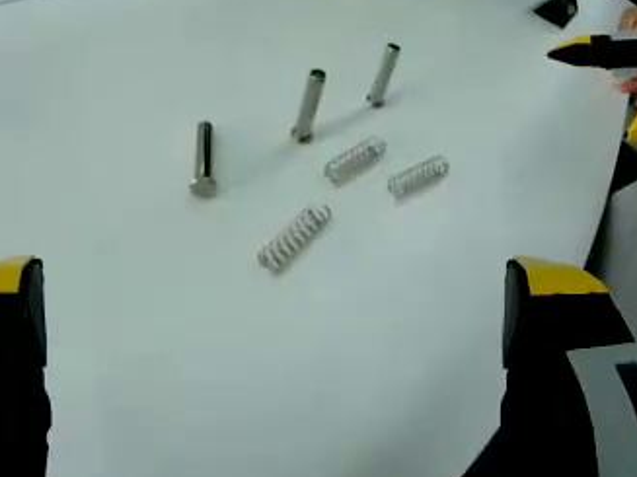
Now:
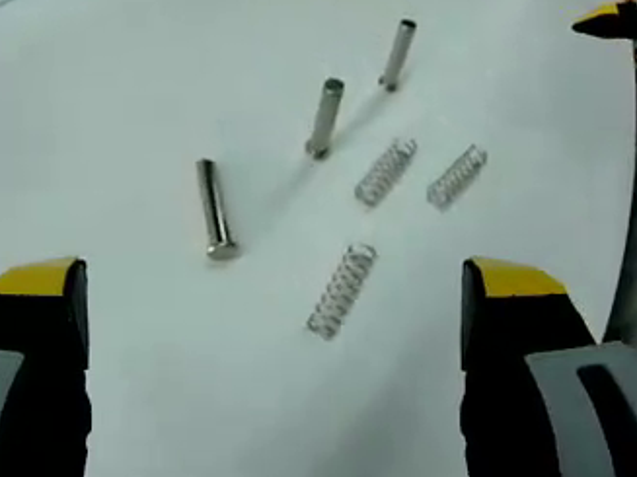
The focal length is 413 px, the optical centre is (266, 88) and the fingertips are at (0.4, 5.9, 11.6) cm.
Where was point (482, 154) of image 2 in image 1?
[444, 165]
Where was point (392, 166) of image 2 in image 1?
[361, 157]
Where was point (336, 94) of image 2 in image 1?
[319, 81]
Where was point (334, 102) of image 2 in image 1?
[316, 88]
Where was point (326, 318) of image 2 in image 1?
[276, 257]
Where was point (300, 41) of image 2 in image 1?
[307, 59]
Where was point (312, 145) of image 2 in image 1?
[297, 130]
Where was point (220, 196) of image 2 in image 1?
[212, 149]
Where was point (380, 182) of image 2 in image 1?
[348, 165]
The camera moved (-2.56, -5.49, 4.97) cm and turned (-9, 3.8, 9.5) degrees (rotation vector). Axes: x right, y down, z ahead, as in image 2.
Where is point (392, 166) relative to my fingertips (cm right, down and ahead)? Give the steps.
Match in image 1: (361, 157)
Lens distortion: small
With the camera's turn undone = (361, 157) rotated by (9, -3.8, -9.5) degrees = (336, 77)
Parallax in y = 77 - 166 = -89 px
Pixels from centre = 77 - 88 = -11 px
Depth = (focal length * move down - pixels from centre * move ahead) / parallax = (413 * (-5.49) - (-11) * 4.97) / (-89) = (-2267.37 - (-54.67)) / (-89) = -2212.7 / (-89) = 24.9 cm
Right of the camera ≈ 7.9 cm
Down from the camera ≈ 4.9 cm
From the fingertips = (right, down, depth) - fingertips = (7.9, 4.9, 24.9) - (0.4, 5.9, 11.6) = (7.5, -1.0, 13.3) cm
Between the fingers? no
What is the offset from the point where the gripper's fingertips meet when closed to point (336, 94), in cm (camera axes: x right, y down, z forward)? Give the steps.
Match in image 1: (319, 81)
Lens distortion: small
With the camera's turn undone = (319, 81) rotated by (9, -3.8, -9.5) degrees = (285, 9)
Parallax in y = 9 - 94 = -85 px
Pixels from centre = 9 - 88 = -79 px
Depth = (focal length * move down - pixels from centre * move ahead) / parallax = (413 * (-5.49) - (-79) * 4.97) / (-85) = (-2267.37 - (-392.63)) / (-85) = -1874.74 / (-85) = 22.1 cm
Right of the camera = (x - centre x) * depth / focal length = (336 - 266) * 22.1 / 413 = 3.7 cm
Down from the camera = (y - centre y) * depth / focal length = (94 - 88) * 22.1 / 413 = 0.3 cm
From the fingertips = (right, down, depth) - fingertips = (3.7, 0.3, 22.1) - (0.4, 5.9, 11.6) = (3.3, -5.6, 10.5) cm
Between the fingers? no
